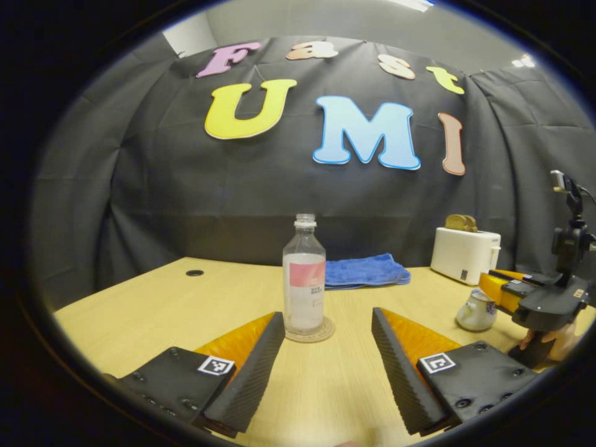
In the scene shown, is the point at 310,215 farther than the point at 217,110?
No

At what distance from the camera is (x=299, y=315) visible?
275 mm

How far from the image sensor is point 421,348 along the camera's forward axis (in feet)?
0.230

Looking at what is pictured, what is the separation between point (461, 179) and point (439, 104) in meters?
0.425

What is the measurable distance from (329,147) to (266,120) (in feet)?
0.858

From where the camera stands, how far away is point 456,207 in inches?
24.04

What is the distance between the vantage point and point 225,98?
63.1cm

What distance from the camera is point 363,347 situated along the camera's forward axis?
23.5 cm

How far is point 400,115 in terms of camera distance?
595 mm

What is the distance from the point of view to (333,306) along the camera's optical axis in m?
0.392

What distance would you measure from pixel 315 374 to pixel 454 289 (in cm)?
45.9

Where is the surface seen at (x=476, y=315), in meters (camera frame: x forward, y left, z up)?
(0.194, -0.293, -0.179)

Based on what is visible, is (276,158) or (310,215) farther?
(276,158)

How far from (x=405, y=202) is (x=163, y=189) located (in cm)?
93.4

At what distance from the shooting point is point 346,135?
617 mm

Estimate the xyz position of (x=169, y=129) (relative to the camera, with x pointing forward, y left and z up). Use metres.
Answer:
(0.649, 0.591, 0.469)

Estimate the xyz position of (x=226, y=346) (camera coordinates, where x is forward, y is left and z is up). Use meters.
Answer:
(0.089, 0.044, -0.079)

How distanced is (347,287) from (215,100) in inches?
36.79

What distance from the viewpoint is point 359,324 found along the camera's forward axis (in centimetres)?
30.8

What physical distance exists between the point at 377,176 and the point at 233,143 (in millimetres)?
529
